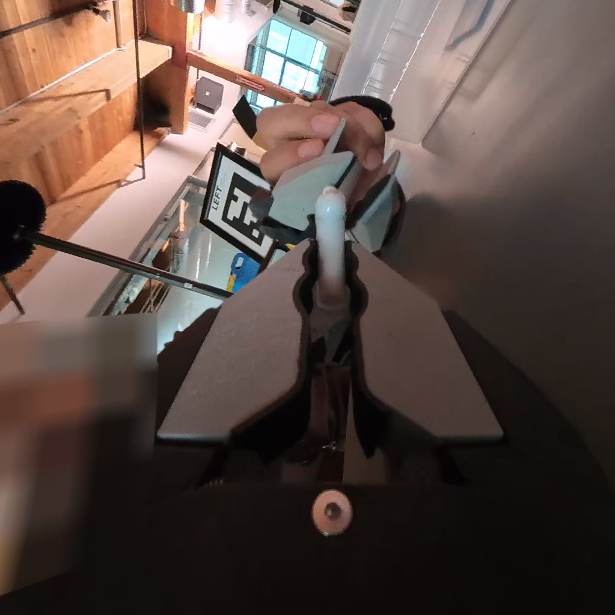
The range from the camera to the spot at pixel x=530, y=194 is 15.6cm.
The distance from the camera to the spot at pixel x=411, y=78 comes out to 28.2cm.
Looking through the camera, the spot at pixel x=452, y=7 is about 23.4cm away.
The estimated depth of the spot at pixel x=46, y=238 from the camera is 147.3cm.
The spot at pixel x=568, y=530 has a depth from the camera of 5.2cm.
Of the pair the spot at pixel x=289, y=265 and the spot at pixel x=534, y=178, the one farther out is the spot at pixel x=534, y=178.
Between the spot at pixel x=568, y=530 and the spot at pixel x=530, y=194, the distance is 15.4cm.
